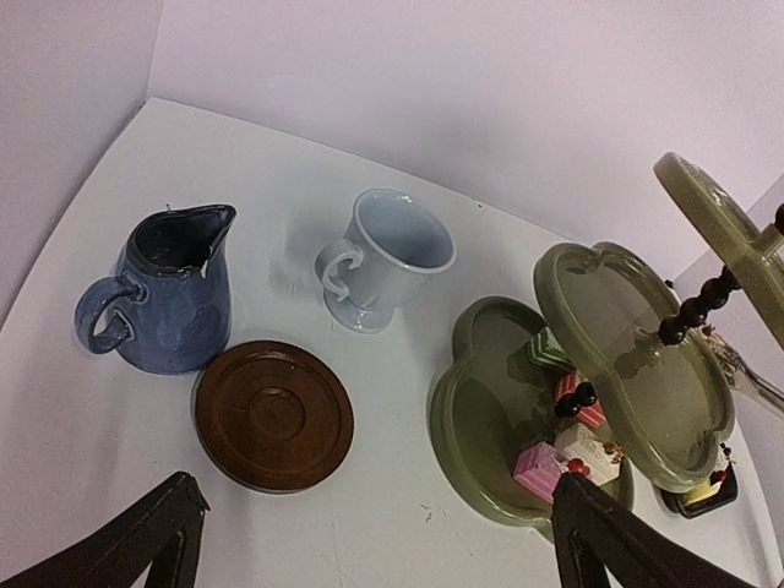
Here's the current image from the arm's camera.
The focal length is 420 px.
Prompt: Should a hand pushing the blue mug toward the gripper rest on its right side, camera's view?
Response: No

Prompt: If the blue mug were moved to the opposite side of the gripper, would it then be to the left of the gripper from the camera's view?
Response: No

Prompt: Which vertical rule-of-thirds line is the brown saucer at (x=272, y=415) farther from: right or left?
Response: Right

